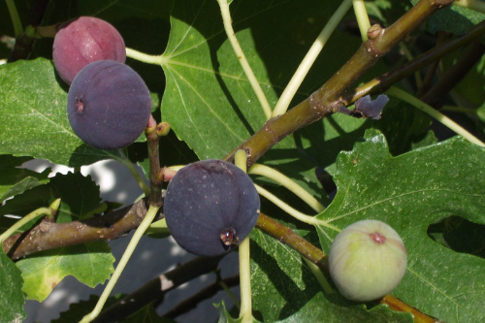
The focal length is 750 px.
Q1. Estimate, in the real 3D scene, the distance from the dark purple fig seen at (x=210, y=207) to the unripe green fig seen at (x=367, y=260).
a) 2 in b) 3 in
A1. b

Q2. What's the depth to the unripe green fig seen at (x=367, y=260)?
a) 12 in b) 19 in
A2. a

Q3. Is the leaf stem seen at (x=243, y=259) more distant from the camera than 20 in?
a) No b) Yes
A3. a

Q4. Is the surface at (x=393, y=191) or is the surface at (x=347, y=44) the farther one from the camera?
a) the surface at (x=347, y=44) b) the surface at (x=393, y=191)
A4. a

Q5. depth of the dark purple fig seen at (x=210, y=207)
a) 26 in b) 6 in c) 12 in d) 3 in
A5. c

